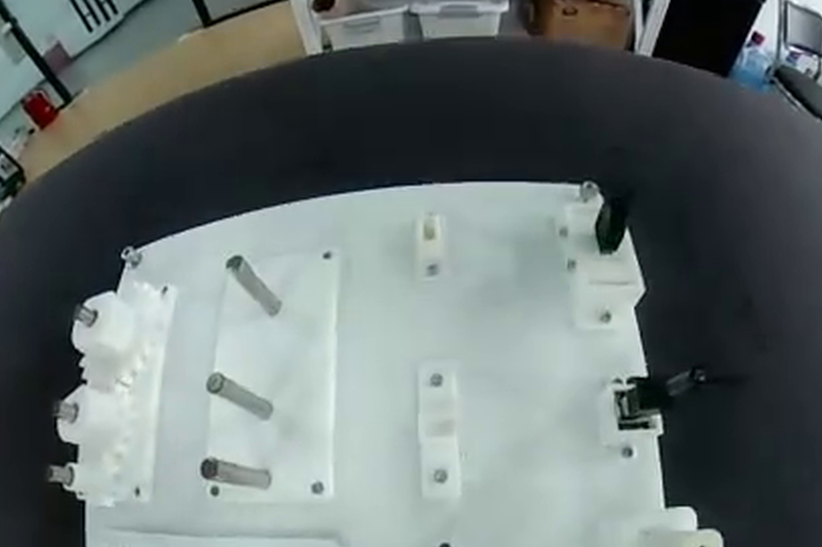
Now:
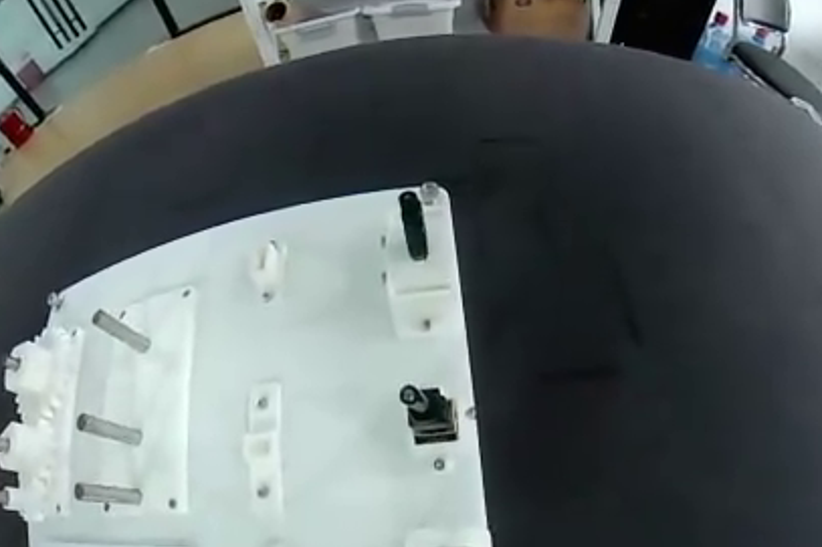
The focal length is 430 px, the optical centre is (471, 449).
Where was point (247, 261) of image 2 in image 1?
[397, 232]
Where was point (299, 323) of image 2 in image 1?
[471, 302]
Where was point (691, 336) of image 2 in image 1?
[800, 349]
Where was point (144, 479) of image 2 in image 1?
[274, 458]
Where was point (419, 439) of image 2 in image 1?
[621, 425]
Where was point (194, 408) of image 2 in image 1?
[343, 383]
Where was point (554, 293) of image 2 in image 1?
[698, 301]
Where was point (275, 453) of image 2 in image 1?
[454, 435]
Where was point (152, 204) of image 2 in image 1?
[253, 166]
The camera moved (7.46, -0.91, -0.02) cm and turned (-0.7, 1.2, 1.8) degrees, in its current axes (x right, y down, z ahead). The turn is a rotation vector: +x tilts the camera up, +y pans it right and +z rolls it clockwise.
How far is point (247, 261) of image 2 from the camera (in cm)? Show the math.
In image 1: (397, 232)
Lens distortion: too large to triangulate
Depth by eye ≈ 18.9 cm
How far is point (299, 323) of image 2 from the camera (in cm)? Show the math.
In image 1: (471, 302)
Lens distortion: too large to triangulate
Depth by eye ≈ 18.5 cm
